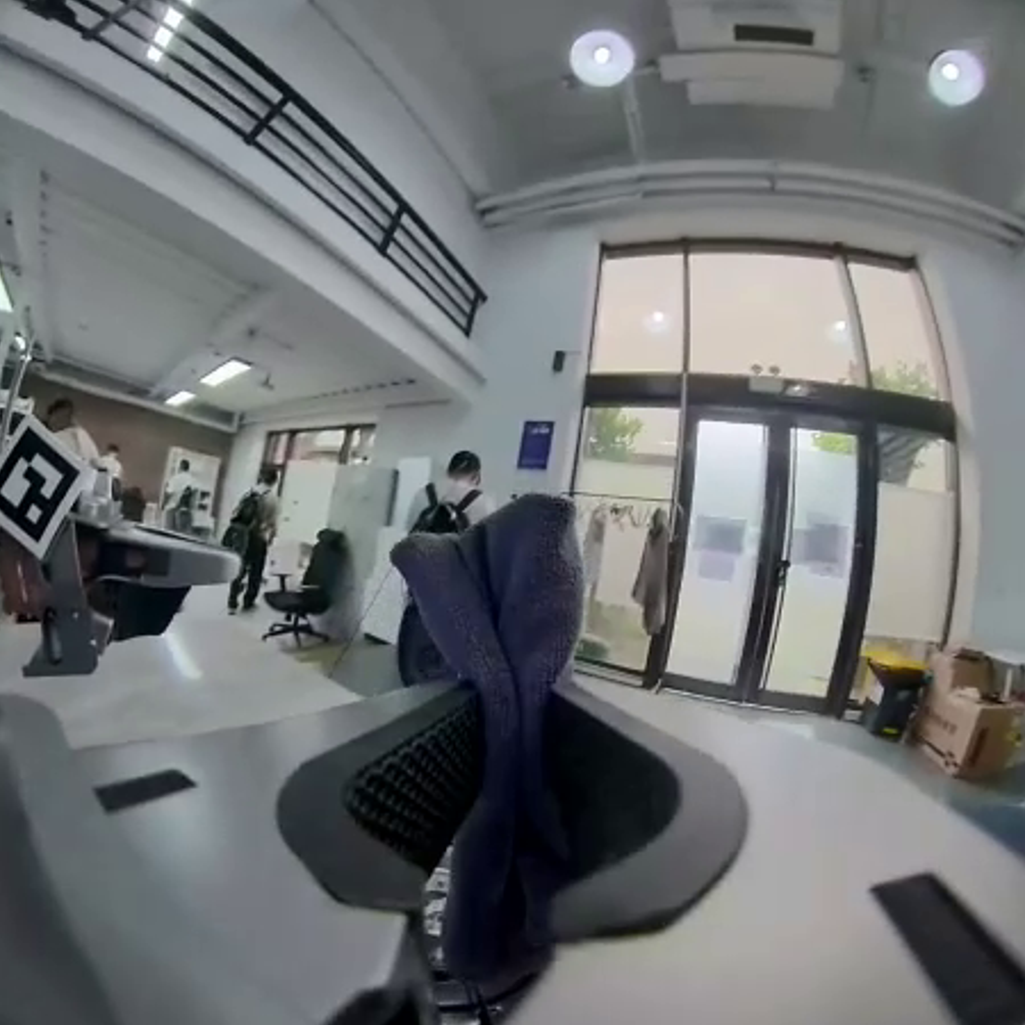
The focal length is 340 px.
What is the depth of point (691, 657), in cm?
249.5
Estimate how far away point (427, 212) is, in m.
2.612
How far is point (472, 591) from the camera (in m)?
0.096
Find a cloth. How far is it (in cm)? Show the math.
Pixel: (648, 591)
Edge pixels: (648, 632), (652, 515)
Apparent span = √((652 − 648)² + (632 − 515)²) = 117 px
Actual span ≈ 80.2 cm
Distance from the camera = focal length × actual span ÷ apparent span = 340 × 80.2 ÷ 117 = 233.1 cm
